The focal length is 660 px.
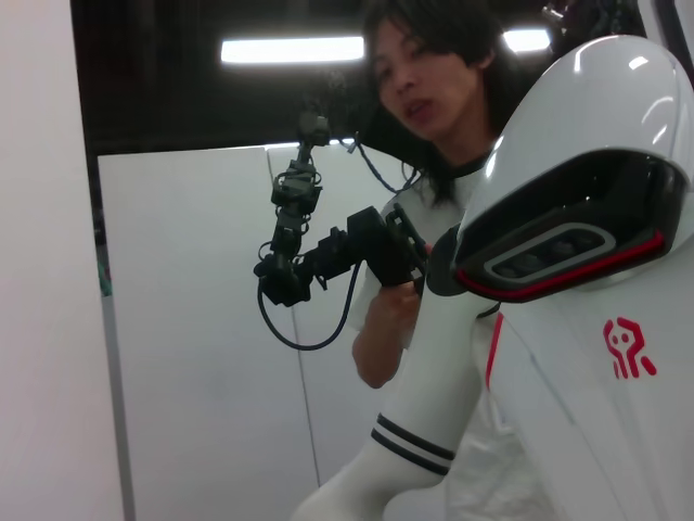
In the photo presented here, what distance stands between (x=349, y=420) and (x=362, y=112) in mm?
648

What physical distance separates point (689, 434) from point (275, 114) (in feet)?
14.078

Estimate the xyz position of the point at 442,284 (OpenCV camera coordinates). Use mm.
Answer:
(90, 19, 573)

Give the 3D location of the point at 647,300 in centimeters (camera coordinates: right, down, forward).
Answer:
(14.1, 1.7, 30.6)

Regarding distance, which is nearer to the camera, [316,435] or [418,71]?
[418,71]

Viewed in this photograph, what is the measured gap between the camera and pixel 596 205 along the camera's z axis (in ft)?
0.877

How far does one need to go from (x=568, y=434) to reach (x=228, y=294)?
3.737ft

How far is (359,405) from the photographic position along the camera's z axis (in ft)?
4.663

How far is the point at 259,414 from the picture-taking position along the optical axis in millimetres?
1387

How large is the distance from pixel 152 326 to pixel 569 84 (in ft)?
4.037

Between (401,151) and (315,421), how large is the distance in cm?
60.1

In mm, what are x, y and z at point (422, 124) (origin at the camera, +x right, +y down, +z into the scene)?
(122, -205, 979)

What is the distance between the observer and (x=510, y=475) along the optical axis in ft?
2.918

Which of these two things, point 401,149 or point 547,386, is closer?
point 547,386

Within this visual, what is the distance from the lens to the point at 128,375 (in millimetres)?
1381

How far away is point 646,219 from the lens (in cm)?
25.9

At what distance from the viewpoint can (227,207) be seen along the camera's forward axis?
1535 millimetres

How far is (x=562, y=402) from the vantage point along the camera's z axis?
1.279 feet

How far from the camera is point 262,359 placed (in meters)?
1.425

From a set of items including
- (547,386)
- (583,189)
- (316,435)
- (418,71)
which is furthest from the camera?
(316,435)

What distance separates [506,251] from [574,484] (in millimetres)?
156

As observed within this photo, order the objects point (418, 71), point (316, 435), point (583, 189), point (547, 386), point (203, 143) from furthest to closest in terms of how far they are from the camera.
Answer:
point (203, 143), point (316, 435), point (418, 71), point (547, 386), point (583, 189)
